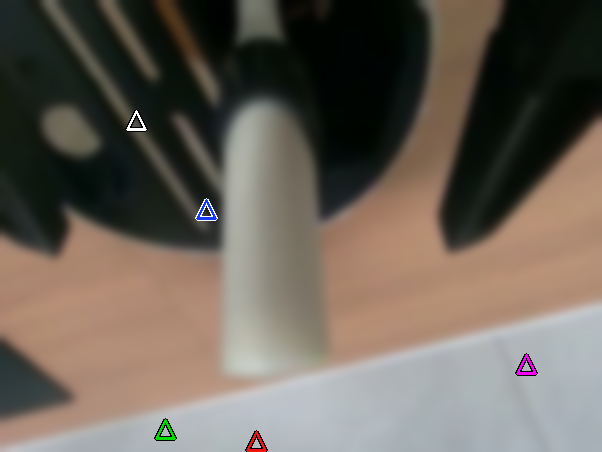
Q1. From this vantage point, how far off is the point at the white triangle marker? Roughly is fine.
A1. 169 mm.

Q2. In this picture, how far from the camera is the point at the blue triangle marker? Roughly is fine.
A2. 199 mm.

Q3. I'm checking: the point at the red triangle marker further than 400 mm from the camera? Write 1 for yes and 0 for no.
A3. 1

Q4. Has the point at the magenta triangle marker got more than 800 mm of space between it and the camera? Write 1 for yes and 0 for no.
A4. 0

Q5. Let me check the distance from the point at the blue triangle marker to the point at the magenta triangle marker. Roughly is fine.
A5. 499 mm.

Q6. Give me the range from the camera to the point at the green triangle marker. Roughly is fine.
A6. 676 mm.

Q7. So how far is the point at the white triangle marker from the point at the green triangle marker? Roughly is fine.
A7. 602 mm.

